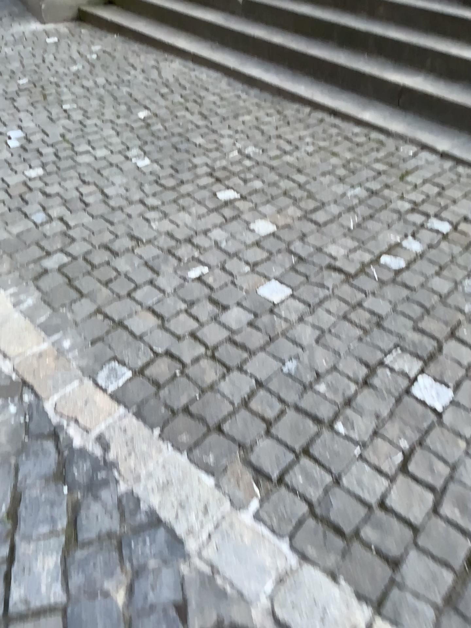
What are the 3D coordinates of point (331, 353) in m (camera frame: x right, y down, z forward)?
(0.32, 0.15, 1.75)

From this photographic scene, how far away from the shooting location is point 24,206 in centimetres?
256

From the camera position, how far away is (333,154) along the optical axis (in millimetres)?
2957

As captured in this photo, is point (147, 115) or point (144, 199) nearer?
point (144, 199)

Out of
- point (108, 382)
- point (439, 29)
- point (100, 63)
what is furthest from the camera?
point (100, 63)

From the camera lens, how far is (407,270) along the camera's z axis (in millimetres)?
2105

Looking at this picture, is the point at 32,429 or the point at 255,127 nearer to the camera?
the point at 32,429

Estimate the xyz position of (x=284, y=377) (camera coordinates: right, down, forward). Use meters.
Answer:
(0.16, 0.22, 1.66)

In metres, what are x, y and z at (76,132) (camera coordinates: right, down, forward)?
(-0.98, -1.08, 3.23)

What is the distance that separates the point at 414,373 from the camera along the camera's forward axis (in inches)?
66.3

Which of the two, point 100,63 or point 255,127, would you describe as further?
point 100,63

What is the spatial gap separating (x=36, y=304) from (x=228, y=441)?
973 mm

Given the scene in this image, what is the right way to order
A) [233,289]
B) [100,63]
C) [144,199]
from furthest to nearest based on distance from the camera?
[100,63] → [144,199] → [233,289]

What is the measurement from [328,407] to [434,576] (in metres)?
0.52

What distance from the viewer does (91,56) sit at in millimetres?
4551

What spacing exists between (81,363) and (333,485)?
0.90 meters

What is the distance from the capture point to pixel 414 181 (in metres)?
2.70

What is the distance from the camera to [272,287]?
2.02 meters

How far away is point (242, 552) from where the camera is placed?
49.3 inches

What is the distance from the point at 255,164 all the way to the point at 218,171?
219 millimetres

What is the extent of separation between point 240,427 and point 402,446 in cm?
46

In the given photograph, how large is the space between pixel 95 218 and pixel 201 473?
1453mm

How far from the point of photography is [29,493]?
137 cm
